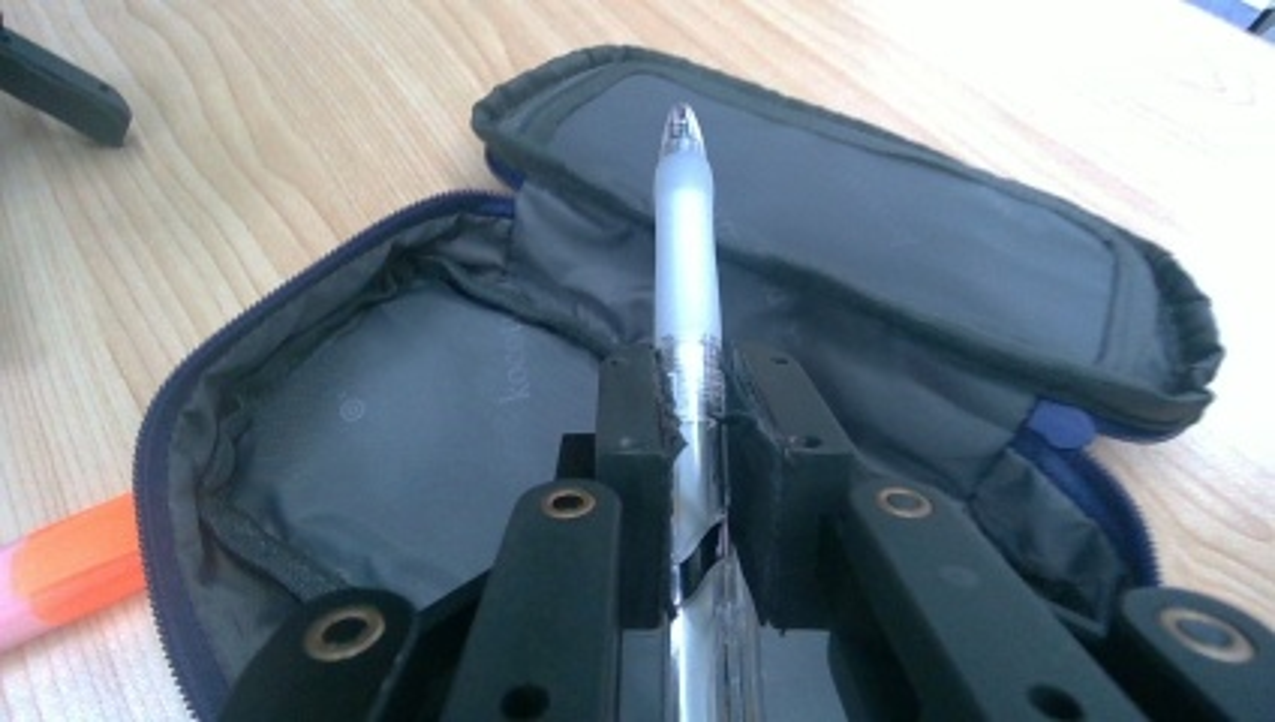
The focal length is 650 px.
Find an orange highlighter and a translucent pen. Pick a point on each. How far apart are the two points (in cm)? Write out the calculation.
Orange highlighter: at (67, 576), depth ≈ 15.3 cm
Translucent pen: at (687, 227), depth ≈ 11.7 cm
Gap in the image plane ≈ 16.2 cm
Depth gap = 15.3 - 11.7 = 3.6 cm
Straight-line distance = sqrt(gap in the image plane^2 + depth gap^2) = sqrt(16.2^2 + 3.6^2) = 16.6 cm
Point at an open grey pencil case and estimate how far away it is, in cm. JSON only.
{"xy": [455, 437], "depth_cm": 17.5}
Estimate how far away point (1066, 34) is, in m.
0.28
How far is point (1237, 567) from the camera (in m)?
0.17
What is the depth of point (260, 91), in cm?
26.7
